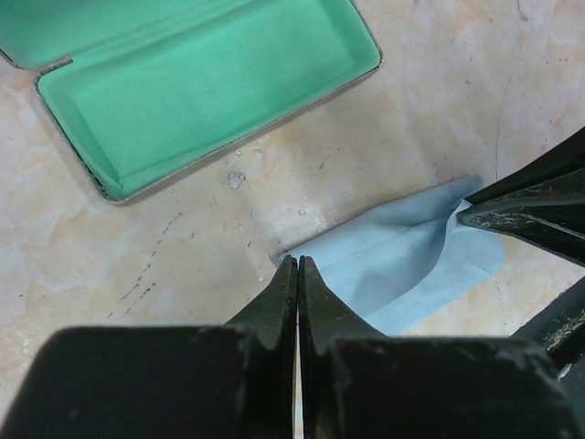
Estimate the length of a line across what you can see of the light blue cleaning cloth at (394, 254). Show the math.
True size ≈ 7.2 cm
Edges: (372, 208), (425, 317)
Size in the image = √((425 - 372)² + (317 - 208)²) = 121 px
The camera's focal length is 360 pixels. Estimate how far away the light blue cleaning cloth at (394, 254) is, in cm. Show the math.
Distance from the camera = focal length · true size / size in the image = 360 · 7.2 / 121 = 21.4 cm
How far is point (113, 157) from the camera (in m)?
0.17
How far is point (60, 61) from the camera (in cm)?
15.1
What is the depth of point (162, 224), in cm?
17.3
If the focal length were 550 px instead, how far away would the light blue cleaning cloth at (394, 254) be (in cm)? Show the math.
Distance from the camera = focal length · true size / size in the image = 550 · 7.2 / 121 = 32.7 cm
